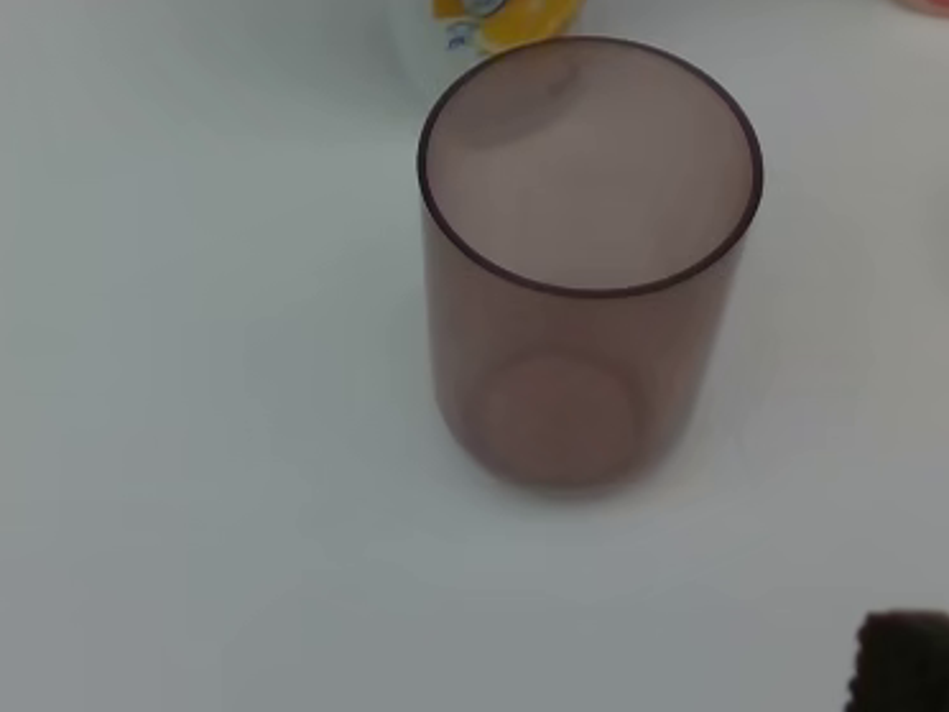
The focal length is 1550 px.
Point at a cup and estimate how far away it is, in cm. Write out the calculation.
Location: (585, 259)
Endpoints: (589, 37), (589, 491)
Span in pixels = 491 - 37 = 454 px
Actual span ≈ 11.0 cm
Depth = focal length * actual span / span in pixels = 1550 * 11.0 / 454 = 37.6 cm
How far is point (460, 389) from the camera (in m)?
0.371
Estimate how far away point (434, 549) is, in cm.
38.2
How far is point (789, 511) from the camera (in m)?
0.384
